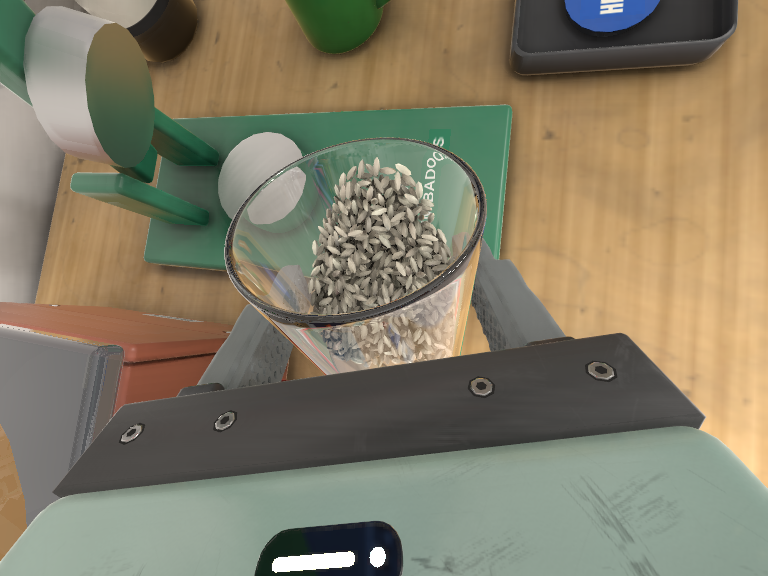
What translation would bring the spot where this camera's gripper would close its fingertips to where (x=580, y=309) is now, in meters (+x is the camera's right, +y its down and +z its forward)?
(0.137, 0.025, 0.065)

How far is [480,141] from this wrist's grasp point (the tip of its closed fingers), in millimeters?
141

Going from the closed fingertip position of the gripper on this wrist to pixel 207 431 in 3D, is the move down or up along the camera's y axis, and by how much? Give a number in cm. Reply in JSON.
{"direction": "down", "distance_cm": 3.8}

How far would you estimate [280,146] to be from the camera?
0.241m

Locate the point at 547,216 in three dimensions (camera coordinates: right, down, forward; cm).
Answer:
(11.8, -5.2, 22.9)

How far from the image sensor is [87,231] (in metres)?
0.334

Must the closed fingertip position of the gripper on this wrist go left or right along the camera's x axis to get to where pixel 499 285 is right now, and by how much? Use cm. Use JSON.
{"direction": "right", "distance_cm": 4.0}

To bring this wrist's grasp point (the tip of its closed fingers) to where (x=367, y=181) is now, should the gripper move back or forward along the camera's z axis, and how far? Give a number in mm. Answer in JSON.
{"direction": "back", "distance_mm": 27}

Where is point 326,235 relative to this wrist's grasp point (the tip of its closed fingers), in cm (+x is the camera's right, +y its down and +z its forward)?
(-2.3, -1.3, -1.4)

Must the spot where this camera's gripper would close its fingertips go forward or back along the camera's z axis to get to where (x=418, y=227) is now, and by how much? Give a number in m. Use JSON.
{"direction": "back", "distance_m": 0.021}

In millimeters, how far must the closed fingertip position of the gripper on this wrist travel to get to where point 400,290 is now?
21

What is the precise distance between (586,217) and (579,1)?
0.158 m

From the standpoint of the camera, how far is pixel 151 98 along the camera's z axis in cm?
18.3

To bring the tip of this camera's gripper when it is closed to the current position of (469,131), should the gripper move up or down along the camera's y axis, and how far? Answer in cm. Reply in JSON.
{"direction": "up", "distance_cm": 10.4}

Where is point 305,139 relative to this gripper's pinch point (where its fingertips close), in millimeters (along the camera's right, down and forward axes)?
(-62, -113, 110)

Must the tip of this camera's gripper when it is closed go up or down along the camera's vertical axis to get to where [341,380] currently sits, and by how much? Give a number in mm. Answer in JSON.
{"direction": "down", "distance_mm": 29}

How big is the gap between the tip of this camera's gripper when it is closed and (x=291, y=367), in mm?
154

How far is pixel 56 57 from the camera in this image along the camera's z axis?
0.416 ft

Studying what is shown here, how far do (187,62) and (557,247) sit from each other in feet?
1.298

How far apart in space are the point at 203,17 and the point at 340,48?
0.173 meters
